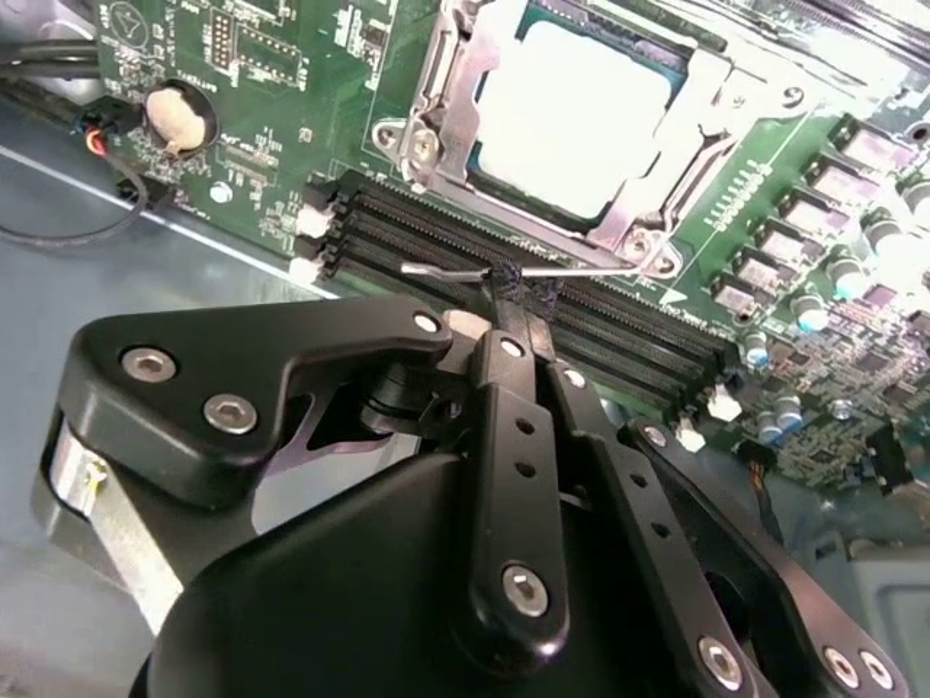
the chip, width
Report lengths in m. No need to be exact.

0.05 metres

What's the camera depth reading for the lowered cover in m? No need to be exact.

0.15 metres

